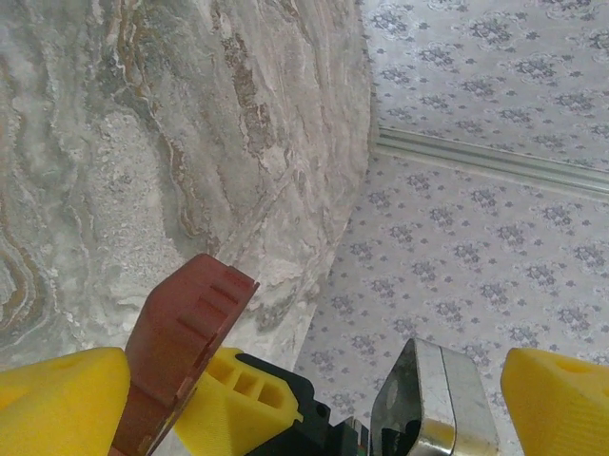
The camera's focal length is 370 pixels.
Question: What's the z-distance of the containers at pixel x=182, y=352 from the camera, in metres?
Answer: It's about 0.10 m away.

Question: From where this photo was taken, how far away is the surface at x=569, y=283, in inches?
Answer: Its depth is about 26 in.

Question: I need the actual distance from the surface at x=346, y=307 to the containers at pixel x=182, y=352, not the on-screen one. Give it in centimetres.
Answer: Best guess: 68 cm.

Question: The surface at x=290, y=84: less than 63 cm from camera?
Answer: yes

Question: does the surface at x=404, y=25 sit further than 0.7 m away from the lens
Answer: no

